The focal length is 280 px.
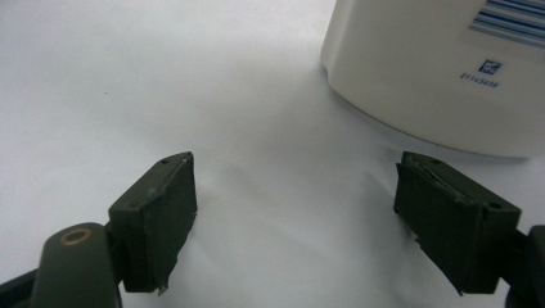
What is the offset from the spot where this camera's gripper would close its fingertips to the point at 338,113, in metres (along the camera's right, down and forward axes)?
(0.021, -0.026, 0.011)

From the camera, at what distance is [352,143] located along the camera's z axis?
0.117m

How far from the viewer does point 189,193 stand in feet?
0.280

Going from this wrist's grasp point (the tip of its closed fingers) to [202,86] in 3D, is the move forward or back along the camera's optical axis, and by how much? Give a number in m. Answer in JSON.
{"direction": "forward", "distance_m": 0.019}

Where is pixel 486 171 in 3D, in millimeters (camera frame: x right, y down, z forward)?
(86, 7, 111)

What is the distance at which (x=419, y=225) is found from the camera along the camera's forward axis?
7.9cm

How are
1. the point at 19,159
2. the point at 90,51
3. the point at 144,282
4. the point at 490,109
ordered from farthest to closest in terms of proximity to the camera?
the point at 90,51 → the point at 19,159 → the point at 490,109 → the point at 144,282

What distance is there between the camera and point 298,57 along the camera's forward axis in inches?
5.52

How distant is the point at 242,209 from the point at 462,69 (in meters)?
0.084

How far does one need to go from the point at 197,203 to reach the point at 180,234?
2.7 cm

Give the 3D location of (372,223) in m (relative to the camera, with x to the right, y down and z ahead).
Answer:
(0.037, 0.025, 0.101)

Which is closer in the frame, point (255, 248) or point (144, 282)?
point (144, 282)

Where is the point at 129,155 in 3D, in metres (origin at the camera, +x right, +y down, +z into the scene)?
(-0.059, 0.001, 0.114)

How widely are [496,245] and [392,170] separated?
51 millimetres

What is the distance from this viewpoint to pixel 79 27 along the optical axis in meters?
0.151

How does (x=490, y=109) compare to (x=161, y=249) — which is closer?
(x=161, y=249)

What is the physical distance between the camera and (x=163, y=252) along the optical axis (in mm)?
69

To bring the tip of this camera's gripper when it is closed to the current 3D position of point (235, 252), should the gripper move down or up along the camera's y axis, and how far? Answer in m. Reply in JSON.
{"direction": "down", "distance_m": 0.026}

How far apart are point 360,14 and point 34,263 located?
0.447 feet

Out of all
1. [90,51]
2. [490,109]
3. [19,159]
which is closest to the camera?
[490,109]

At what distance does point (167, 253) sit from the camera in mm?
71

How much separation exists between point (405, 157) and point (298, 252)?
47mm

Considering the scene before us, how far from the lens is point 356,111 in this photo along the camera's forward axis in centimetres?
12.4

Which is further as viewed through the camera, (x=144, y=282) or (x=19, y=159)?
(x=19, y=159)

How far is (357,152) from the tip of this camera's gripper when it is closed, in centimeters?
2.8

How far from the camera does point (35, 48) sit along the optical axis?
0.144 m
